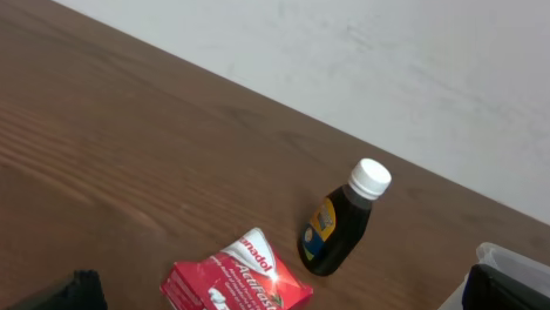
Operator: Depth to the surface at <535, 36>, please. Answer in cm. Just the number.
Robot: 53.5
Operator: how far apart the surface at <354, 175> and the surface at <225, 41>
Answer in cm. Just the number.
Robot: 35.7
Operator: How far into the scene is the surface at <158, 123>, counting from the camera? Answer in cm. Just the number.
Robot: 43.6
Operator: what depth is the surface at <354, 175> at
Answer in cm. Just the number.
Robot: 31.1
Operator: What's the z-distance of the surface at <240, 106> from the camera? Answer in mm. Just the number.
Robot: 553
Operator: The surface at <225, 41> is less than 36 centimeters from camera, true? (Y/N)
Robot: N
